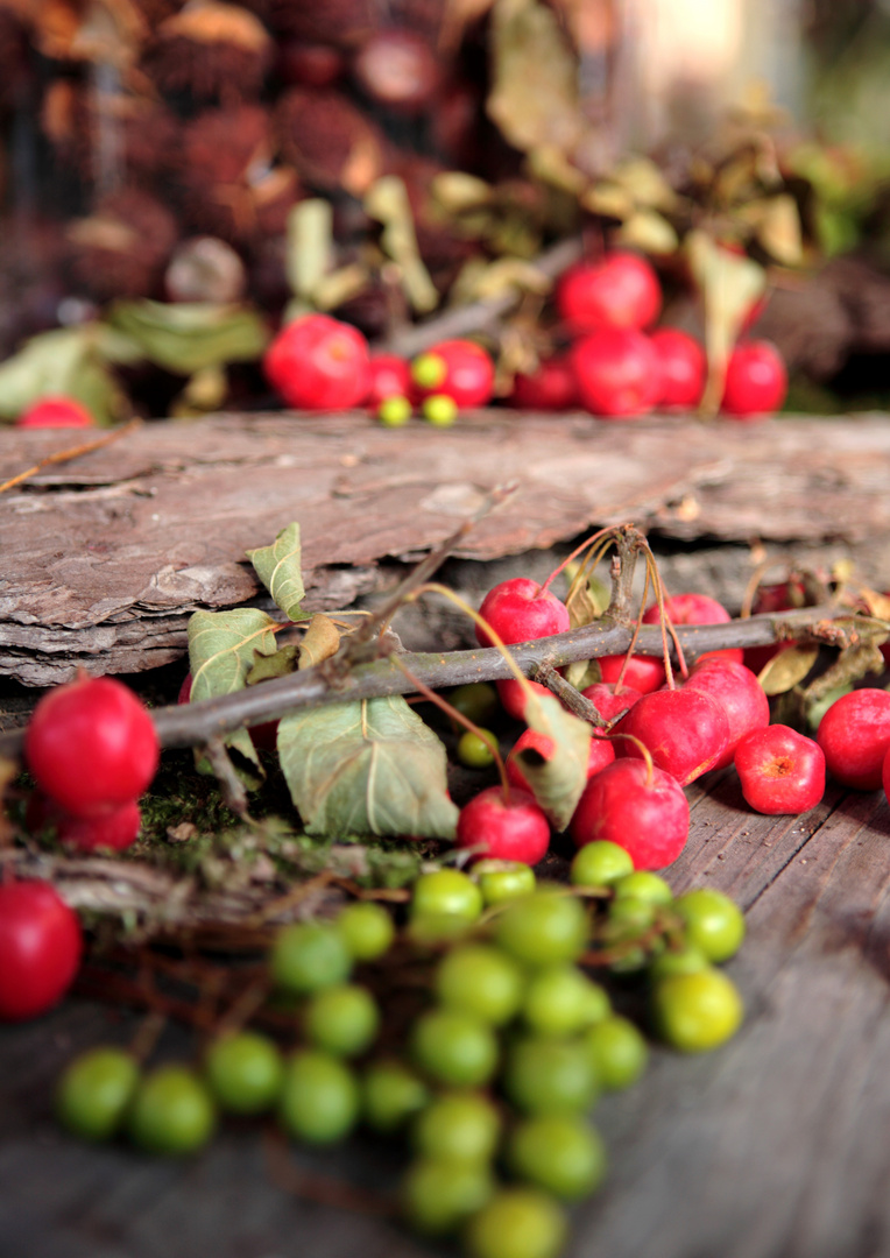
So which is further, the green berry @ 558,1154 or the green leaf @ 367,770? green leaf
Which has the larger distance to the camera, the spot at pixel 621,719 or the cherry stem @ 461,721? spot at pixel 621,719
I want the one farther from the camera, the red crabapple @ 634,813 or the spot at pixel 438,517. spot at pixel 438,517
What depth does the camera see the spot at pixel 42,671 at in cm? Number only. 23.4
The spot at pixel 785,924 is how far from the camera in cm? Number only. 20.4
